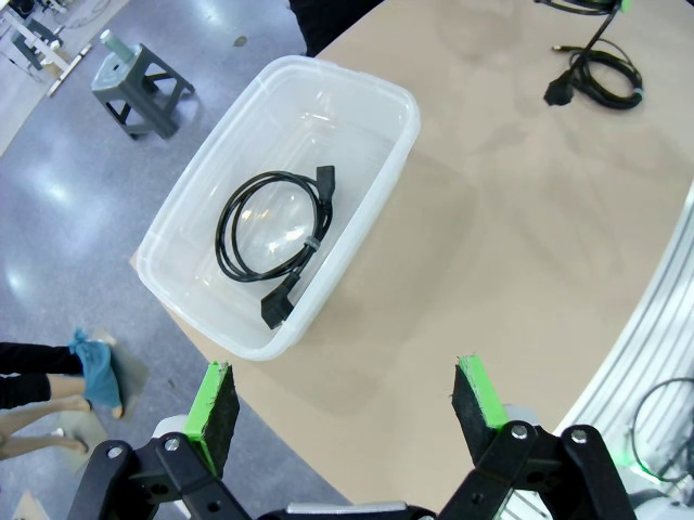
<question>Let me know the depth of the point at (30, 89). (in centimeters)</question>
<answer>around 221 cm</answer>
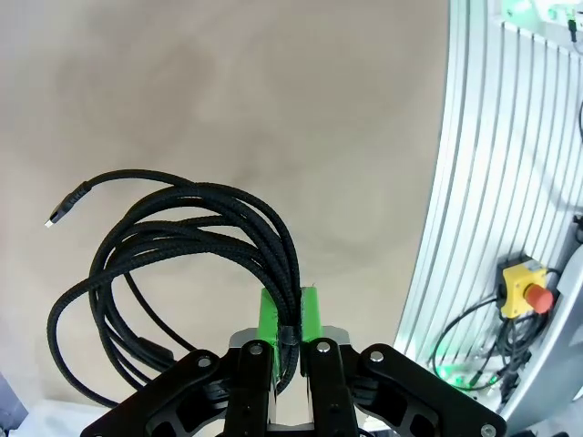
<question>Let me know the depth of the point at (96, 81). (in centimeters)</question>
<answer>around 21 cm</answer>
